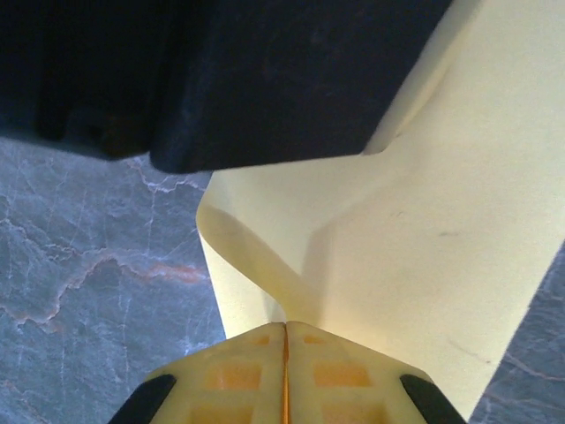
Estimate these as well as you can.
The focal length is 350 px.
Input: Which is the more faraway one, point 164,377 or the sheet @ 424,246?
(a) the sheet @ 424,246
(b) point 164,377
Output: a
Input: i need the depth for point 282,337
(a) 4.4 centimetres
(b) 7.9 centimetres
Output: b
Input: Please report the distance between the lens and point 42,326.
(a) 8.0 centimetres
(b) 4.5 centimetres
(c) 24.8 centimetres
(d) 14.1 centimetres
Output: d
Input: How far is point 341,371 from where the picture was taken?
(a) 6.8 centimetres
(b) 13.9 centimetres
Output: a
